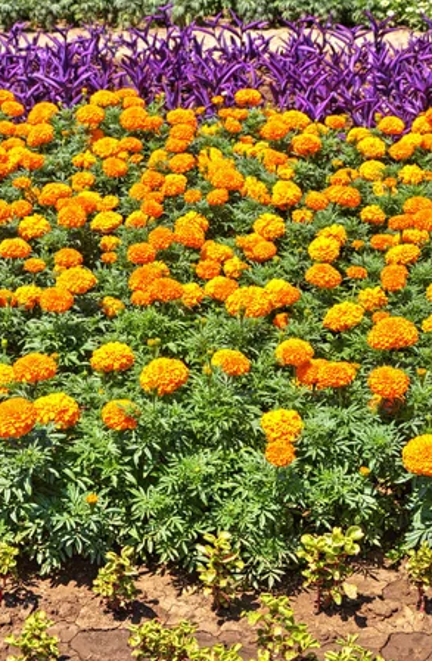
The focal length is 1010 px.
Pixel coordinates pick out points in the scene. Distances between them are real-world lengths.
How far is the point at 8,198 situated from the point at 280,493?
2.55 metres

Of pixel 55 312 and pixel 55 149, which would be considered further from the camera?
pixel 55 149

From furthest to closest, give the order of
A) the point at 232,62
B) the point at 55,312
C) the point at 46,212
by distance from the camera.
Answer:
1. the point at 232,62
2. the point at 46,212
3. the point at 55,312

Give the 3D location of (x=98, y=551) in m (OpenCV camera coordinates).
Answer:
(-0.46, 0.87, 3.92)

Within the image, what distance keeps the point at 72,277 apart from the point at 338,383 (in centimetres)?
127

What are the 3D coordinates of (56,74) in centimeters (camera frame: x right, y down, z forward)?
(-114, -183, 722)

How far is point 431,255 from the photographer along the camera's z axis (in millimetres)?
5106

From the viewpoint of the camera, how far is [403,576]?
394 centimetres

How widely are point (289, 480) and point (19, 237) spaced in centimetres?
214

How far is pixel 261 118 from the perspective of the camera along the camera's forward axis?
6.21 meters

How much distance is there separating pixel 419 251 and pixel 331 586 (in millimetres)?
1757

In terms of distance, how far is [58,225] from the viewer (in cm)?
518

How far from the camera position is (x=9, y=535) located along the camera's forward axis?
379 cm

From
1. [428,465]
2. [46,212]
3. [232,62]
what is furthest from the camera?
[232,62]

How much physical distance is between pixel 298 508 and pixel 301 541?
19 cm

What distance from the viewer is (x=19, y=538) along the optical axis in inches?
148

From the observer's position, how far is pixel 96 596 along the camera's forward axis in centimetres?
387

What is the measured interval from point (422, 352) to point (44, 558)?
1772 mm

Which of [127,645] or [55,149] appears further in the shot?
[55,149]

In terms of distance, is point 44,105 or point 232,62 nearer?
point 44,105

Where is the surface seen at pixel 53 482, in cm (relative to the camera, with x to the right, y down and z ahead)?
(-63, 59, 389)

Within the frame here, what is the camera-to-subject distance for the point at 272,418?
3699mm

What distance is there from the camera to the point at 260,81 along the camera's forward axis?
7.51m
